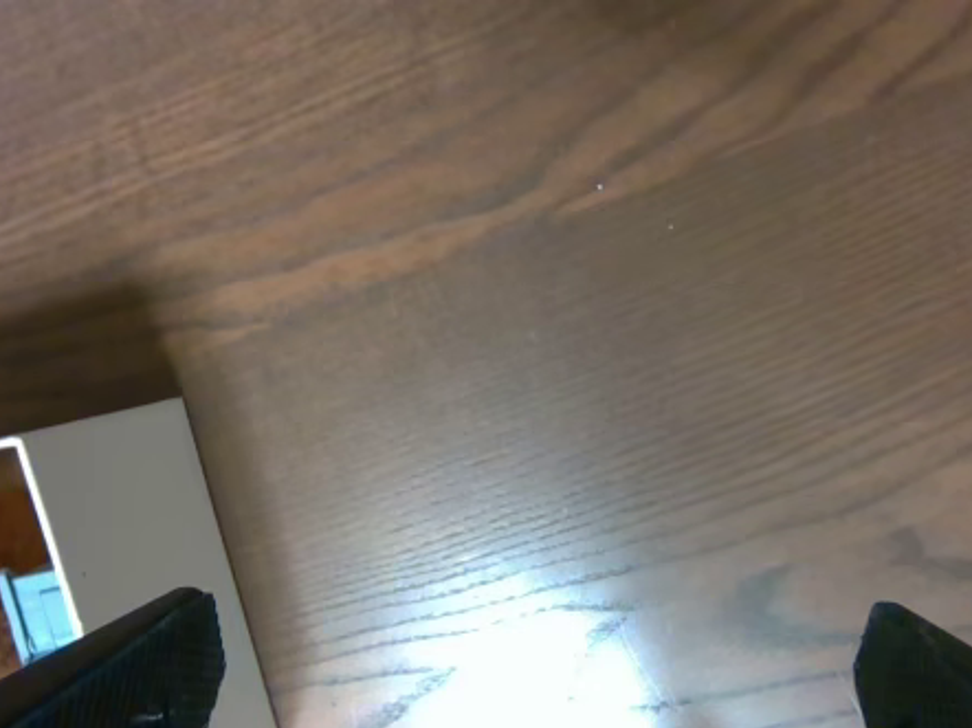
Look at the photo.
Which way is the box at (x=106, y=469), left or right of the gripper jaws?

Left

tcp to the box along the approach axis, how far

17.6 centimeters

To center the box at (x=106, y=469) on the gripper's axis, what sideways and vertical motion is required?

Left 17.2 centimeters, down 7.7 centimeters

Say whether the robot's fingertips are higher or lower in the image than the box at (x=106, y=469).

Lower

